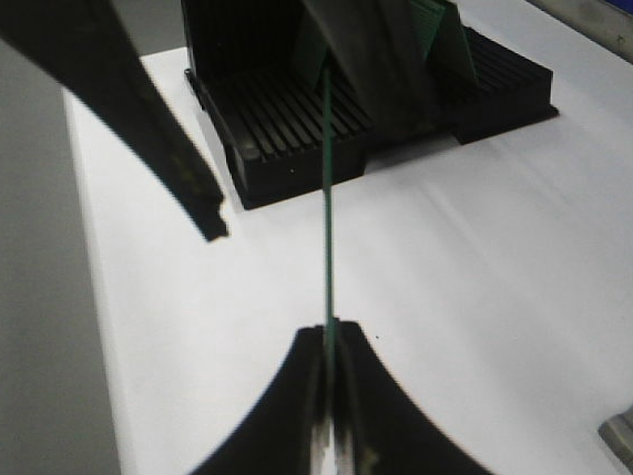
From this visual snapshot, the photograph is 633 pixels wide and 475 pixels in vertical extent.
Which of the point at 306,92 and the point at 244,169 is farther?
the point at 306,92

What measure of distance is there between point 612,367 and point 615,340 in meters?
0.018

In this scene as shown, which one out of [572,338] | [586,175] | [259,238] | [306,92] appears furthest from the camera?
[306,92]

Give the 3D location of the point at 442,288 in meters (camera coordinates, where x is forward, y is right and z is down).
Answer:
(0.334, 0.077, 0.031)

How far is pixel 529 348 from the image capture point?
0.304 meters

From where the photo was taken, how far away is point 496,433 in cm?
27.3

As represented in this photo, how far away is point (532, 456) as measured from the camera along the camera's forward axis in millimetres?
265

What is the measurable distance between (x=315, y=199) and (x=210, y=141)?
10.9cm

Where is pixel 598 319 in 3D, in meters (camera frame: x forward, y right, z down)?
(0.316, 0.161, 0.047)

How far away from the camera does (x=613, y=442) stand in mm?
262

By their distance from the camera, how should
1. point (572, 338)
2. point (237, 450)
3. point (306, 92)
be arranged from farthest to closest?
point (306, 92) → point (572, 338) → point (237, 450)

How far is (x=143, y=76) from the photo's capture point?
0.102m

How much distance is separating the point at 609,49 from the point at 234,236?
40.5 cm

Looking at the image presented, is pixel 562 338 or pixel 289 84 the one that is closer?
pixel 562 338

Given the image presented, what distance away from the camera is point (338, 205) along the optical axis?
386mm

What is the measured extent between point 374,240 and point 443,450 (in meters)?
0.294

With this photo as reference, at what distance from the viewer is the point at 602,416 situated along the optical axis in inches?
10.92

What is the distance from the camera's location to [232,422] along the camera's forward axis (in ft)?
0.926

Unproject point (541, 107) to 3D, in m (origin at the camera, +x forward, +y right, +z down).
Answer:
(0.440, 0.182, -0.105)

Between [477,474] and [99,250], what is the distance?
1.120 feet

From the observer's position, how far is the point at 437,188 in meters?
0.394

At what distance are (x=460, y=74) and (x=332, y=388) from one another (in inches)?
14.86

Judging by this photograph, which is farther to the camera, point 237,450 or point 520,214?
point 520,214
